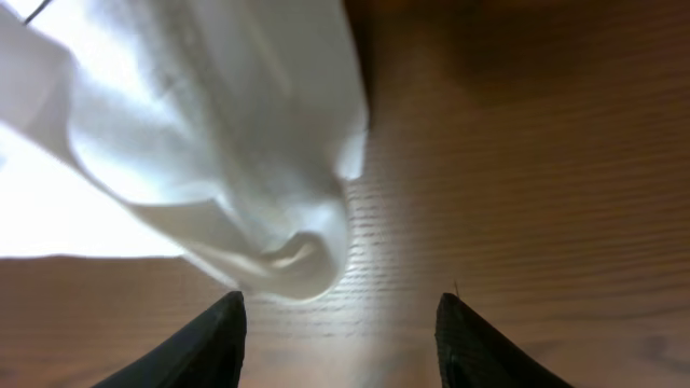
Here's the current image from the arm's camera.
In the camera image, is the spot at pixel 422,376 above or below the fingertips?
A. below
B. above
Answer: A
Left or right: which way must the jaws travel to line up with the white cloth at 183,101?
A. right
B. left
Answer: B
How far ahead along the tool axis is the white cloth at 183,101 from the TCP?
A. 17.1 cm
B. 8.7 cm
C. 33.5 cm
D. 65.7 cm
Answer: B
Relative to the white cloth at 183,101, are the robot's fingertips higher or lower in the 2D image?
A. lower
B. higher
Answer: A
